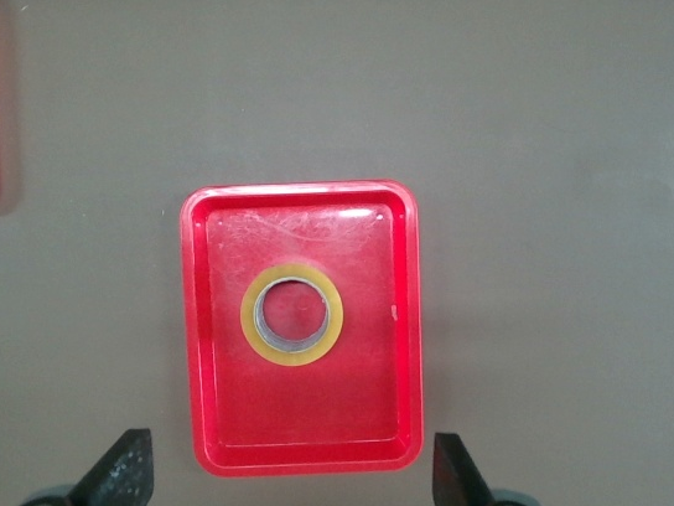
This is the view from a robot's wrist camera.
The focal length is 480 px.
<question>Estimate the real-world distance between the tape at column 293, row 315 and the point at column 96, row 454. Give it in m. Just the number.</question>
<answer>0.30</answer>
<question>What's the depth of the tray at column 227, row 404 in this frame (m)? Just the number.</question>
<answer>0.57</answer>
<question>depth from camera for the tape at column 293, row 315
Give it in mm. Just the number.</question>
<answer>568</answer>
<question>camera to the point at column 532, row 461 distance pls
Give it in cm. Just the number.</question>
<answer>58</answer>
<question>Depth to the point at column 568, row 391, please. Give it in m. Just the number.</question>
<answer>0.58</answer>
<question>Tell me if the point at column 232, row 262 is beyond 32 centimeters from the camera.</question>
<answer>Yes.</answer>
